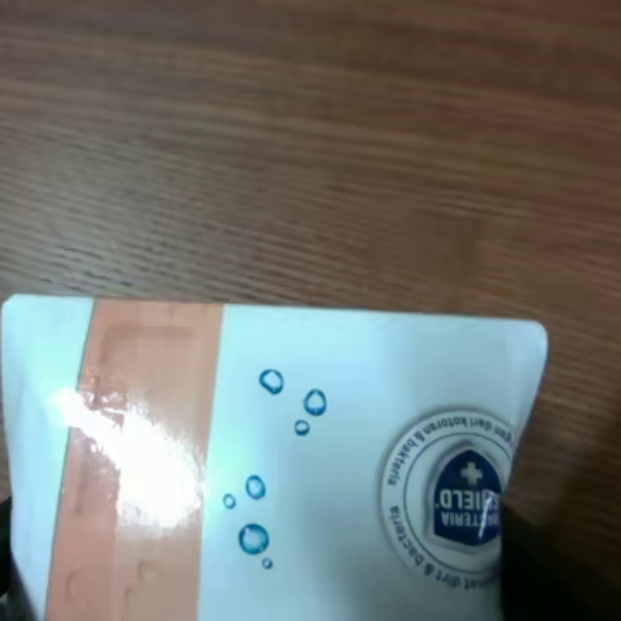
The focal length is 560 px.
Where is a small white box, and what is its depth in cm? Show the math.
Position in the image: (275, 451)
Edge pixels: (9, 457), (513, 457)
Apparent size = 513 - 9 = 504 px
Real size: about 6.8 cm
Depth = focal length * real size / apparent size = 560 * 6.8 / 504 = 7.6 cm
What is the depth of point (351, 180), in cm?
13.5
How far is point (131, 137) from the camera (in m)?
0.139
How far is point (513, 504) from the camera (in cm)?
12.0
